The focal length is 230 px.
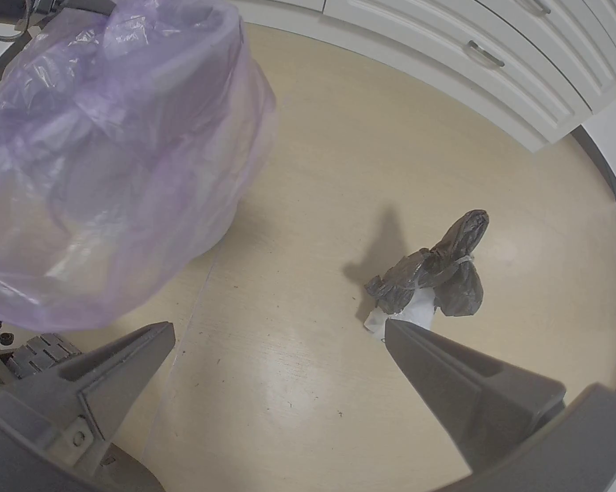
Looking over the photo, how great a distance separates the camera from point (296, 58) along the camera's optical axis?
0.429 metres

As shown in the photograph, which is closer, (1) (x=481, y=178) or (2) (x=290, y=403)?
(2) (x=290, y=403)

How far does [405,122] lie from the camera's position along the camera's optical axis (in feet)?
1.474

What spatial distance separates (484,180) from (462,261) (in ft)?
1.318

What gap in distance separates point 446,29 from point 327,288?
603 mm

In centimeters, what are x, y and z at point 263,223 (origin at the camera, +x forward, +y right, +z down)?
(33.8, -6.7, -3.4)

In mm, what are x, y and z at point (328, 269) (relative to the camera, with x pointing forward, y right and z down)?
(346, 31, 35)

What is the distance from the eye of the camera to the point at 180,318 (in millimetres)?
285

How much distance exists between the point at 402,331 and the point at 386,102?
0.527m

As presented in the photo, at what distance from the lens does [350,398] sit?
0.316m

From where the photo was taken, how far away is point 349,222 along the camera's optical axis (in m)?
0.369

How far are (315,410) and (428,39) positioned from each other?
29.83 inches

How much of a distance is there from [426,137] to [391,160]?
0.439ft

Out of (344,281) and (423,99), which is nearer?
(344,281)

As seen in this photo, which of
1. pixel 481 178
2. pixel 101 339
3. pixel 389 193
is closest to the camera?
pixel 101 339

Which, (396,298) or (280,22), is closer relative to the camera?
(396,298)

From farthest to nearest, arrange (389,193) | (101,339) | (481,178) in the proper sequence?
1. (481,178)
2. (389,193)
3. (101,339)

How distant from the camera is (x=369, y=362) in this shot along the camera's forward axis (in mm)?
332

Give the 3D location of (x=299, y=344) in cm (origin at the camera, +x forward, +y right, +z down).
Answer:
(31.7, -1.0, 13.9)

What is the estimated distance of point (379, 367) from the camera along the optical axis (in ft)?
1.095

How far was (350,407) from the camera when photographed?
31.3 centimetres

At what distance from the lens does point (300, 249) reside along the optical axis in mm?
343

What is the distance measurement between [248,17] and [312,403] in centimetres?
85.7
